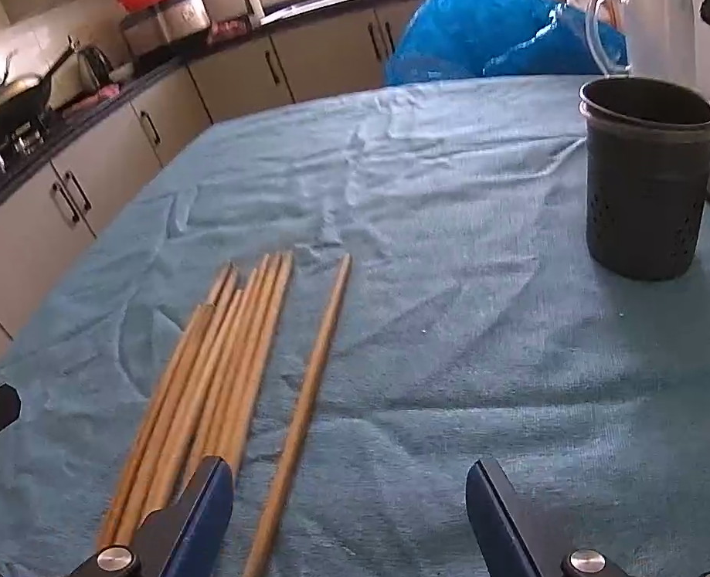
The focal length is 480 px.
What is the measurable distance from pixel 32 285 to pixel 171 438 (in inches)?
39.76

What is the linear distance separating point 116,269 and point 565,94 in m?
0.516

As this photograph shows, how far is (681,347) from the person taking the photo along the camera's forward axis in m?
0.200

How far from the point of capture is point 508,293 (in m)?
0.263

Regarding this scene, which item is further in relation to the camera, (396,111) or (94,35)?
(94,35)

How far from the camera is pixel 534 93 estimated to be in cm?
49.4

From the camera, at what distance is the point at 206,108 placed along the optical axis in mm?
1680

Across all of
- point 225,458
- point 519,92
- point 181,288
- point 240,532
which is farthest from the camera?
point 519,92

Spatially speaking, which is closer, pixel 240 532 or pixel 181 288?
pixel 240 532

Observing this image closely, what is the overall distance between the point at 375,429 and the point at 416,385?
0.101 ft

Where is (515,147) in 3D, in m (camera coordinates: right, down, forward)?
(0.143, -0.128, 0.396)

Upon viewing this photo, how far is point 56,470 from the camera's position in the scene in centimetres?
23.8

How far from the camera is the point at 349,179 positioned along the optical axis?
1.385 ft

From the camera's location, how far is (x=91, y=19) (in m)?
1.663

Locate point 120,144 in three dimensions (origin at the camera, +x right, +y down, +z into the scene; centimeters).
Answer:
(-70.2, -45.4, 126.7)

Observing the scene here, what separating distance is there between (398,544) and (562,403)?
97 millimetres

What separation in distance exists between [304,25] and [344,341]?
1468 mm

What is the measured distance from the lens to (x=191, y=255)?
39.1cm

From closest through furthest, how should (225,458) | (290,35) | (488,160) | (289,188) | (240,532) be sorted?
(240,532) < (225,458) < (488,160) < (289,188) < (290,35)

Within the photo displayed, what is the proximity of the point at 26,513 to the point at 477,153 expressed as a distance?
442 millimetres

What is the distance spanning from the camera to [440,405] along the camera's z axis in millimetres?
216

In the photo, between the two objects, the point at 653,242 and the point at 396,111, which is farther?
the point at 396,111

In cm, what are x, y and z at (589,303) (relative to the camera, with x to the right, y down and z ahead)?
(13.0, 0.6, 24.1)
